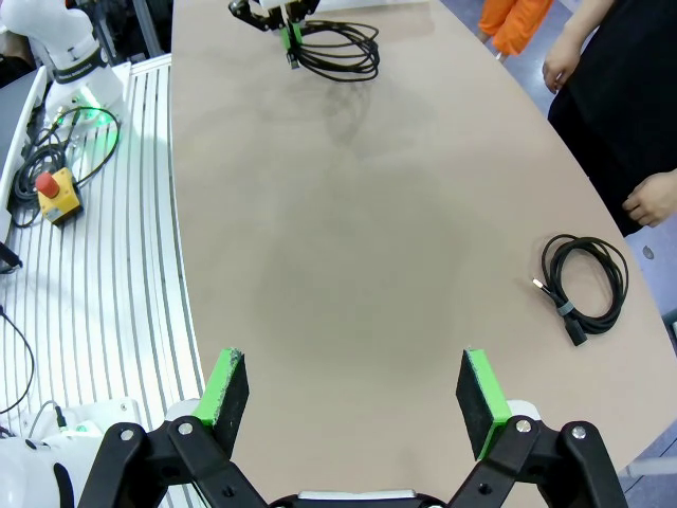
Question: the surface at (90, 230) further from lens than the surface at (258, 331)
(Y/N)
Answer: Y

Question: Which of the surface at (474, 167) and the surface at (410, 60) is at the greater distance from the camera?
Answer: surface at (410, 60)

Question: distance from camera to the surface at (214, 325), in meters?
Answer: 0.390

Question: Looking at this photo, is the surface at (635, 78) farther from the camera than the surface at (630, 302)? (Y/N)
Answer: Y

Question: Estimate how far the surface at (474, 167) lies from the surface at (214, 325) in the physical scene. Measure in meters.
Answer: 0.393

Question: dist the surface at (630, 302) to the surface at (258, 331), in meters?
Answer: 0.492

